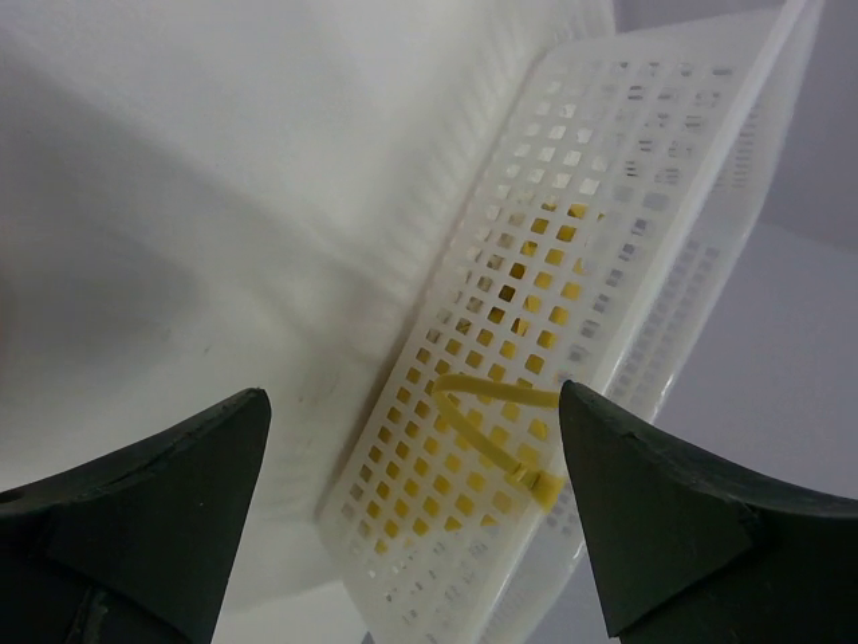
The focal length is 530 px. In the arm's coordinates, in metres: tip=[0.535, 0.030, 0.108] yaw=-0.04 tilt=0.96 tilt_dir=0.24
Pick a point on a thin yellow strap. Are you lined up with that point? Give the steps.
Thin yellow strap: pixel (498, 456)
Spot straight below the gripper: (244, 308)
Gap right in the image ≈ 0.038 m
Gap up in the image ≈ -0.060 m
Image right, in the arm's axes = (cos(yaw), sin(yaw)) = (cos(-0.04), sin(-0.04)) = (0.999, -0.040)
Image up, in the arm's axes = (-sin(yaw), cos(yaw)) = (0.040, 0.999)
Move = gap right × image right + gap up × image up = 0.038 × (0.999, -0.040) + (-0.060) × (0.040, 0.999) = (0.036, -0.061) m
Target = tip + move = (0.535, 0.030) + (0.036, -0.061) = (0.571, -0.031) m
Length of the move = √(0.036² + (-0.061)²) = 0.071 m
Lined up (within 0.02 m)? 0.071 ≥ 0.02, so no
